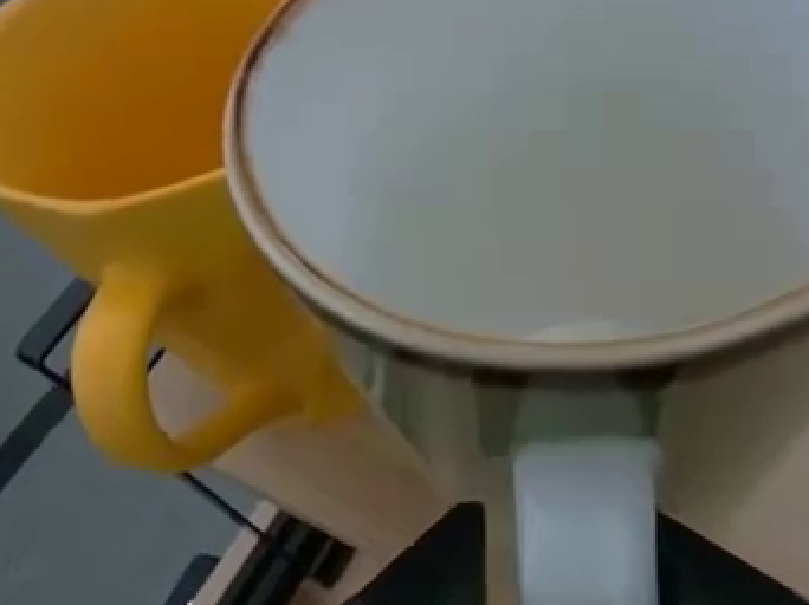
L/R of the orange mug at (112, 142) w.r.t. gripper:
left
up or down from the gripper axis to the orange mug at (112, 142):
up
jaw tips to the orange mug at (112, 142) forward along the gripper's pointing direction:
3.3 inches
